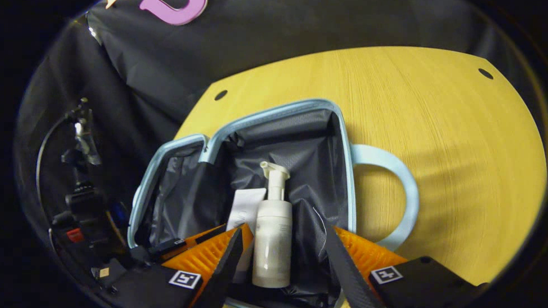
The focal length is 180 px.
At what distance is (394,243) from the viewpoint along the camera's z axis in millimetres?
123

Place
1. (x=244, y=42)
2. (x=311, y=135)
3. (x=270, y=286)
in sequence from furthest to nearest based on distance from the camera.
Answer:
1. (x=244, y=42)
2. (x=311, y=135)
3. (x=270, y=286)

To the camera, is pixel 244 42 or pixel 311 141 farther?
pixel 244 42

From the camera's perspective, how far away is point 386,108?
279mm

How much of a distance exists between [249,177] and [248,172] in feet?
0.038

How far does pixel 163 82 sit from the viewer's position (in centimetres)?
68.0

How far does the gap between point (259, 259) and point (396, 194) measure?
199 millimetres

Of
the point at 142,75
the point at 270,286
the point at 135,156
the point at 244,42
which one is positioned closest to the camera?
the point at 270,286

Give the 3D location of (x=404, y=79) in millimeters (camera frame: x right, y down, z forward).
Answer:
(291, -195, 297)

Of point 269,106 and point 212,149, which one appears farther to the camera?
point 269,106

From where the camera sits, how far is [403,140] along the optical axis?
23.4 centimetres

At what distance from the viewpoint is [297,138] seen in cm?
29.1

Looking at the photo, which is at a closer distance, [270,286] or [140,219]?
[270,286]

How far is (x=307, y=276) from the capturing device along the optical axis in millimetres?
179

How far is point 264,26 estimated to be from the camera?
44.0 cm

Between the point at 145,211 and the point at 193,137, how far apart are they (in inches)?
9.39

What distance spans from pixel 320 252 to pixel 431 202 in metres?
0.173

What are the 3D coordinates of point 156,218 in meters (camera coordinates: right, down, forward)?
(-0.263, 0.158, 0.315)

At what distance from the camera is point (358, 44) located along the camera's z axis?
429 millimetres

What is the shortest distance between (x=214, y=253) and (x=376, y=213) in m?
0.203

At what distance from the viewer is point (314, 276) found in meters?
0.176

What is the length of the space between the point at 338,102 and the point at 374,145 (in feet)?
0.450

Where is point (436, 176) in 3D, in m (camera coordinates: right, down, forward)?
(0.233, 0.035, 0.180)
